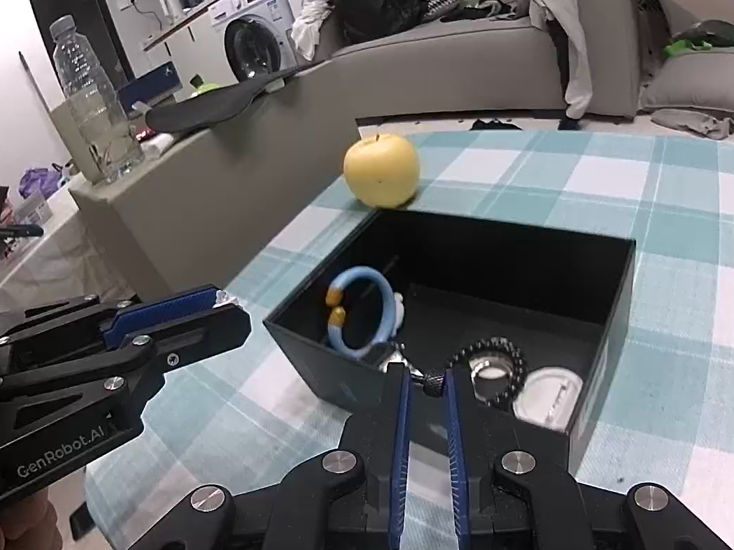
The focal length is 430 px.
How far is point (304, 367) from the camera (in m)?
0.24
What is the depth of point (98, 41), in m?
2.22
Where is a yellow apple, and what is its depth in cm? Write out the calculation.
Pixel: (383, 164)
Edges: (343, 170), (419, 170)
Span in the image = 419 - 343 = 76 px
Physical span ≈ 7.4 cm
Distance = focal length · physical span / span in the image = 430 · 7.4 / 76 = 41.9 cm
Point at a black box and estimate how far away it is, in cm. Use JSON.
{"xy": [550, 290], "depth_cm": 26.0}
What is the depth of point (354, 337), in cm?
28.9
